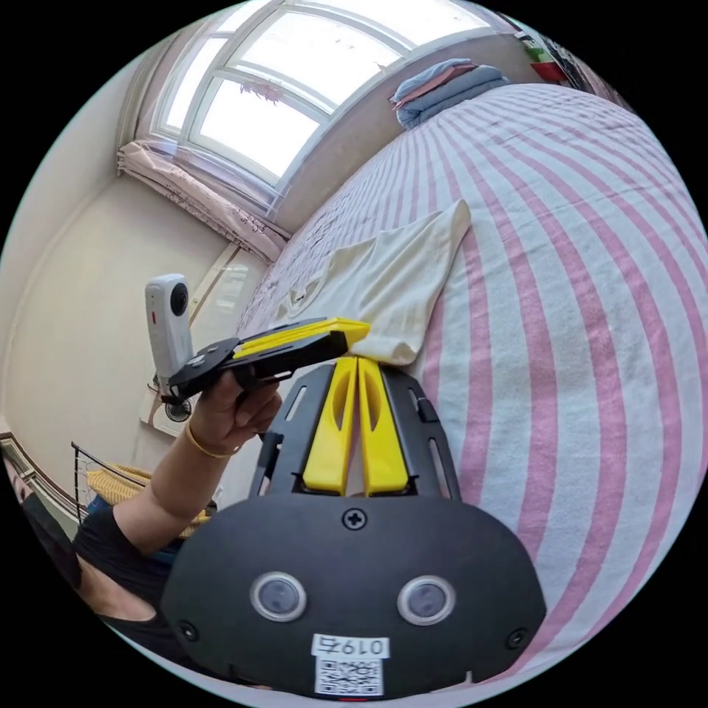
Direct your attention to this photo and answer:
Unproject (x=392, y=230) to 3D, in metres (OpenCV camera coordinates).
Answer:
(0.067, -0.221, 0.330)

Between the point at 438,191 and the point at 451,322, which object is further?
the point at 438,191

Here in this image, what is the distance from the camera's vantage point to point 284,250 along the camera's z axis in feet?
6.865

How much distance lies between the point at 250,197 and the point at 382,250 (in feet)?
8.563

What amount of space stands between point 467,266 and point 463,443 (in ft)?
0.543

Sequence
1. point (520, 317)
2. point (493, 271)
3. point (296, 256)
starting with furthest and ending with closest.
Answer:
point (296, 256), point (493, 271), point (520, 317)

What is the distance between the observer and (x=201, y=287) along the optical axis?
1.933 metres

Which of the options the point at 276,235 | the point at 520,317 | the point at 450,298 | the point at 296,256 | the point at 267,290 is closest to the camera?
the point at 520,317

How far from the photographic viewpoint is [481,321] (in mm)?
148

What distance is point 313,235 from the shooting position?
111.0 centimetres

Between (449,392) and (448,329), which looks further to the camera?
(448,329)

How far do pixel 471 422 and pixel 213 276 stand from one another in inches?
108.70

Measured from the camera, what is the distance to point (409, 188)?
1.292 feet

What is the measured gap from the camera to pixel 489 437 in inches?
4.31

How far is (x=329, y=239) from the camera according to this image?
714mm

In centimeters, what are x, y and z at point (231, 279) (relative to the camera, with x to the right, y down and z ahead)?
(-147.2, -89.9, 216.4)

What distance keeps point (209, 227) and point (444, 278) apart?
3210 millimetres

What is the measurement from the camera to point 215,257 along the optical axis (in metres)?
2.122

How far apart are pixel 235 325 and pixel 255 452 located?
2.094m

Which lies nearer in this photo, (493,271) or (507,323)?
(507,323)

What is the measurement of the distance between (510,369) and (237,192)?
9.666 feet

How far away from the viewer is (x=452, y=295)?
0.183 meters

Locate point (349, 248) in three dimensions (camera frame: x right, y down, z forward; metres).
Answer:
(-0.011, -0.233, 0.426)
